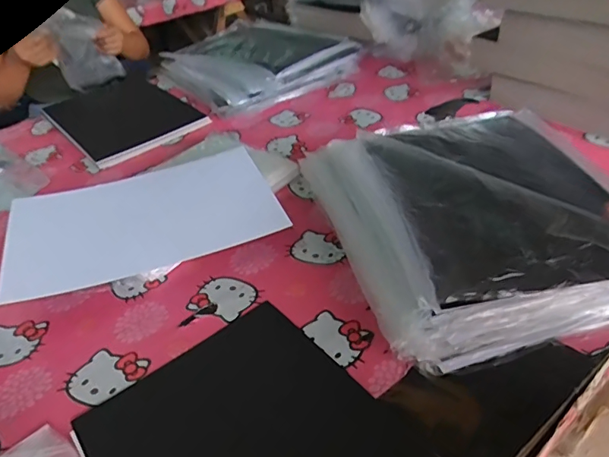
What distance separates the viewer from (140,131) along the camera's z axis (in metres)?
1.71

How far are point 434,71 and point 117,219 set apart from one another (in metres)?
0.83

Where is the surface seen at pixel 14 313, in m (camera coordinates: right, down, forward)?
(-0.392, 0.114, 0.660)

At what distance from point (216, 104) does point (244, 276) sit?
1.790 feet

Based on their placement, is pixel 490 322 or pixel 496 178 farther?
pixel 496 178

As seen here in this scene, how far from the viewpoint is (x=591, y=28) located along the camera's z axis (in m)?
0.78

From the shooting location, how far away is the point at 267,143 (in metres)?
0.98

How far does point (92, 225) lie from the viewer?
0.69 meters

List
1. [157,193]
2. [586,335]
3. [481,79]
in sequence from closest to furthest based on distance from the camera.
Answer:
[586,335]
[157,193]
[481,79]

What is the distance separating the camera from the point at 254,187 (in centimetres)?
73.7

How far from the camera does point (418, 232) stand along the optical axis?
1.838ft

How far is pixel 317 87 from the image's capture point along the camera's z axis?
3.769 feet

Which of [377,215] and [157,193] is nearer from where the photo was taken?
[377,215]

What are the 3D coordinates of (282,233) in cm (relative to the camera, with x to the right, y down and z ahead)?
(-3.2, 0.7, 72.2)

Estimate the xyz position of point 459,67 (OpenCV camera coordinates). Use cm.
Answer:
(35.8, -37.3, 113.5)

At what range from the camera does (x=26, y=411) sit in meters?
0.54

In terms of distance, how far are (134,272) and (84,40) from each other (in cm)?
88.5

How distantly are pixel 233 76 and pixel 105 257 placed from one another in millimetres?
596

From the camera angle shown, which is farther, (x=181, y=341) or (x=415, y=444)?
(x=181, y=341)

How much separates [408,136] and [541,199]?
0.24m

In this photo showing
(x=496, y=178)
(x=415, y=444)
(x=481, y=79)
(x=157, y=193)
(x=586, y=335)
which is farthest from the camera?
(x=481, y=79)

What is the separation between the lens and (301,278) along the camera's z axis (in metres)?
0.66

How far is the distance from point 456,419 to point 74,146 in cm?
94.2
